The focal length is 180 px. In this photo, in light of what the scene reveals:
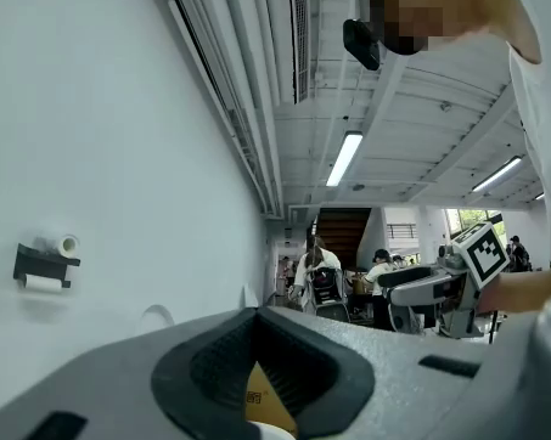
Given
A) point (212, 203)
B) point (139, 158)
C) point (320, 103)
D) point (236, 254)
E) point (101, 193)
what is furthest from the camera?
point (236, 254)

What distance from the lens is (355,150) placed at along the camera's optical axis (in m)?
2.10

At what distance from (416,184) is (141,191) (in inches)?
172.88

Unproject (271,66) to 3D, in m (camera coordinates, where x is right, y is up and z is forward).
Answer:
(0.006, 1.191, 1.181)

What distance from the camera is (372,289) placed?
244.5cm

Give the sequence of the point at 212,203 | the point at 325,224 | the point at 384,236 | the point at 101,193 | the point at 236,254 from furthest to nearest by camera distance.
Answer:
the point at 325,224 > the point at 384,236 > the point at 236,254 > the point at 212,203 > the point at 101,193

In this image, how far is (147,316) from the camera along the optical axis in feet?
1.86

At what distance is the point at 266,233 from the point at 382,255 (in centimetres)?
271.6

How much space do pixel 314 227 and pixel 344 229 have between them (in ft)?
2.50

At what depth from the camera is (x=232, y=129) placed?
5.813 feet

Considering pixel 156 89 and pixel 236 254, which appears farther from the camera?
pixel 236 254

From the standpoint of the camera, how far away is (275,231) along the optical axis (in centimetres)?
464.2

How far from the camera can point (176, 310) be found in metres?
1.00

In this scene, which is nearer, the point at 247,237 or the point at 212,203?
the point at 212,203

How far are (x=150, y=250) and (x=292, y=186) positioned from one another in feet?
10.27

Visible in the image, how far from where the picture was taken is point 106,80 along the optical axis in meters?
0.44

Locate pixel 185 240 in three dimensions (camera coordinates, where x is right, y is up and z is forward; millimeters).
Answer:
(-600, -137, 1135)

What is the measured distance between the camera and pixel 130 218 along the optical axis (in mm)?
670

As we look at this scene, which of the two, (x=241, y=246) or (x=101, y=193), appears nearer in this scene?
(x=101, y=193)

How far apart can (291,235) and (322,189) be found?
5.048 feet

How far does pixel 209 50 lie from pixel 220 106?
478 mm

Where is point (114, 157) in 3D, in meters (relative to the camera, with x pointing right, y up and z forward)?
(-0.646, 0.260, 0.560)

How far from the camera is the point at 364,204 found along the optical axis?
3930 mm
